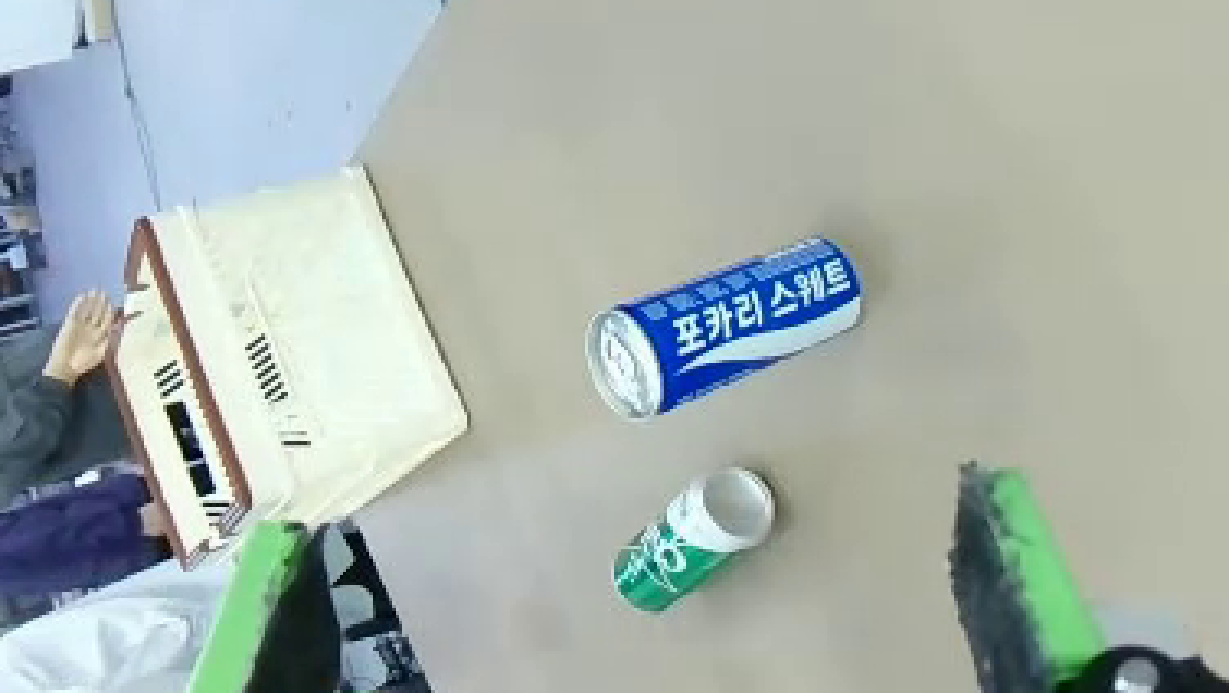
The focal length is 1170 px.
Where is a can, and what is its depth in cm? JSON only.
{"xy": [671, 344], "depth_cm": 50.4}
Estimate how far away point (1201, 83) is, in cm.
41.2
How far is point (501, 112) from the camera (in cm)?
81.2
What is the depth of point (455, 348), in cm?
95.1
